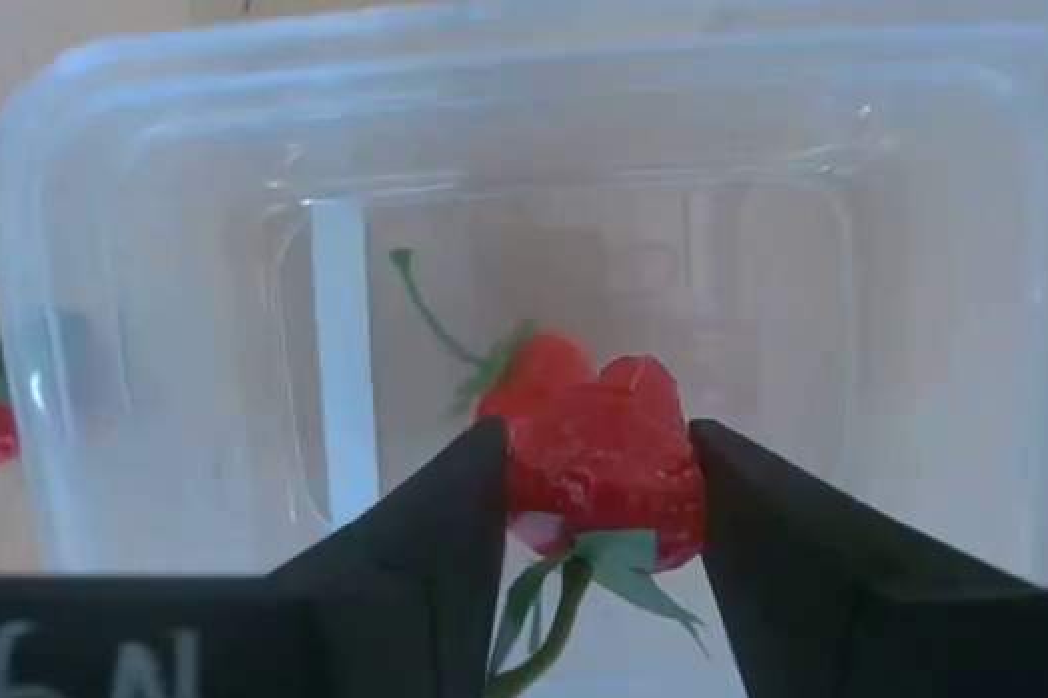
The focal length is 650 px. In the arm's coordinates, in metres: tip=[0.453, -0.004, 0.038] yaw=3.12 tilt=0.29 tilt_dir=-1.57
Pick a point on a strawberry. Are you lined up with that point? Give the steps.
Strawberry: pixel (591, 463)
Spot straight below the gripper: (594, 469)
Error right in the picture: about -0.002 m
Error up in the picture: about 0.004 m
Picture right, in the arm's axes = (cos(yaw), sin(yaw)) = (cos(3.12), sin(3.12)) = (-1.000, 0.022)
Picture up, in the arm's axes = (-sin(yaw), cos(yaw)) = (-0.022, -1.000)
Move = error right * picture right + error up * picture up = -0.002 * (-1.000, 0.022) + 0.004 * (-0.022, -1.000) = (0.002, -0.004) m
New position = tip + move = (0.453, -0.004) + (0.002, -0.004) = (0.455, -0.008) m
Length of the move = sqrt(0.002^2 + (-0.004)^2) = 0.004 m
Lined up (within 0.02 m)? 0.004 < 0.02, so yes
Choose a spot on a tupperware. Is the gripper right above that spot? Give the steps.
Tupperware: pixel (132, 162)
Spot straight below the gripper: (594, 469)
Error right in the picture: about -0.102 m
Error up in the picture: about 0.061 m
Picture right, in the arm's axes = (cos(yaw), sin(yaw)) = (cos(3.12), sin(3.12)) = (-1.000, 0.022)
Picture up, in the arm's axes = (-sin(yaw), cos(yaw)) = (-0.022, -1.000)
Move = error right * picture right + error up * picture up = -0.102 * (-1.000, 0.022) + 0.061 * (-0.022, -1.000) = (0.101, -0.063) m
New position = tip + move = (0.453, -0.004) + (0.101, -0.063) = (0.554, -0.067) m
Length of the move = sqrt(0.101^2 + (-0.063)^2) = 0.119 m
Lined up (within 0.02 m)? 0.119 >= 0.02, so no
